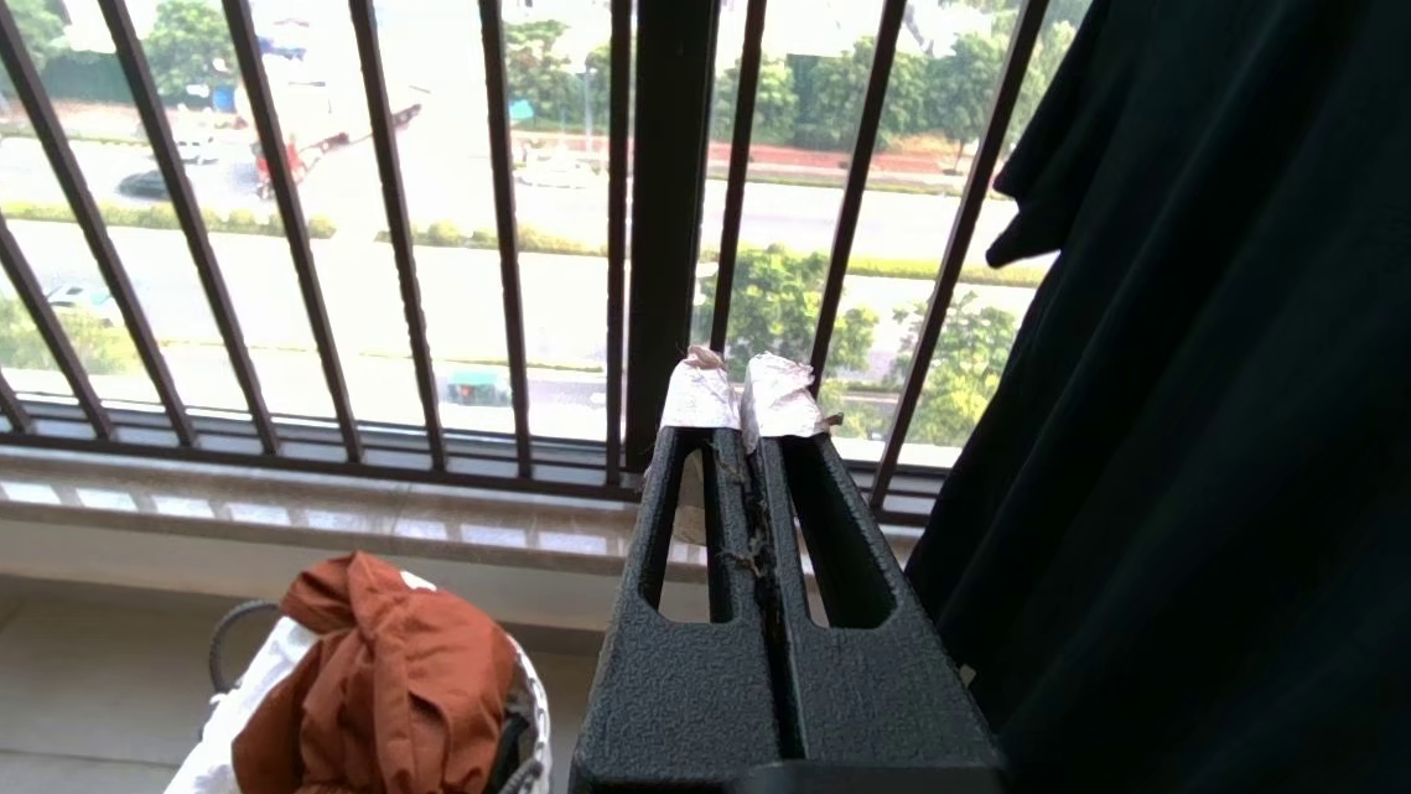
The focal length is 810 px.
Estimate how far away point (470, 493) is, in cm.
104.8
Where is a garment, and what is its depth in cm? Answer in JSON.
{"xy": [371, 736], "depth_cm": 69.4}
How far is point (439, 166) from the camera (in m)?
0.832
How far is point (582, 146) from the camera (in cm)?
80.8
